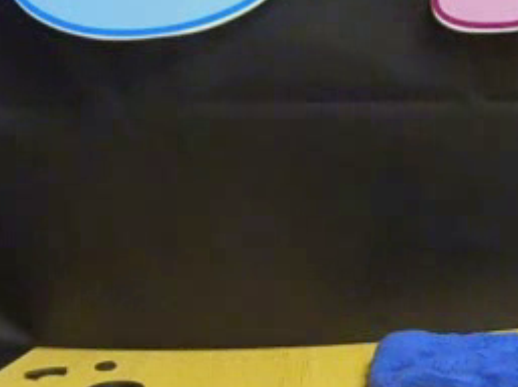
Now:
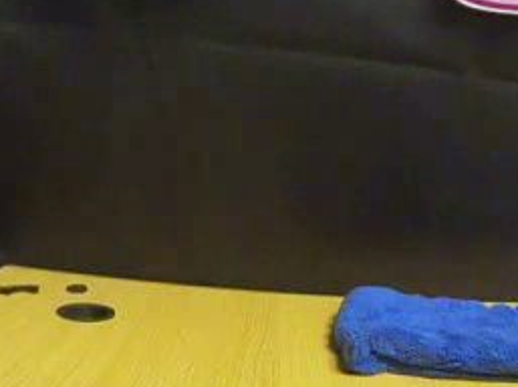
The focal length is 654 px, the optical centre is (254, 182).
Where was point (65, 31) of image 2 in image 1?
[56, 108]
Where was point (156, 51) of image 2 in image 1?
[150, 118]
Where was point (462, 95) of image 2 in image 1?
[469, 123]
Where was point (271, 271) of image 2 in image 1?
[300, 328]
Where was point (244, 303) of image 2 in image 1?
[276, 363]
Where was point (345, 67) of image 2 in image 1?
[345, 110]
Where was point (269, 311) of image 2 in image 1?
[301, 369]
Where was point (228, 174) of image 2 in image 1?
[244, 233]
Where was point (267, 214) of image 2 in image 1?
[289, 269]
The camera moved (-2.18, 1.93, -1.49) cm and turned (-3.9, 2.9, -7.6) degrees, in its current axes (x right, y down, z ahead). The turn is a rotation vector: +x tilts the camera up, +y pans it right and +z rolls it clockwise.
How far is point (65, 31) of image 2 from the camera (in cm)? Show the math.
Same point in image 1: (56, 108)
Lens distortion: too large to triangulate
Depth ≈ 60.8 cm
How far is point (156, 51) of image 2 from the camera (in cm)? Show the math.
Same point in image 1: (150, 118)
Lens distortion: too large to triangulate
Depth ≈ 62.1 cm
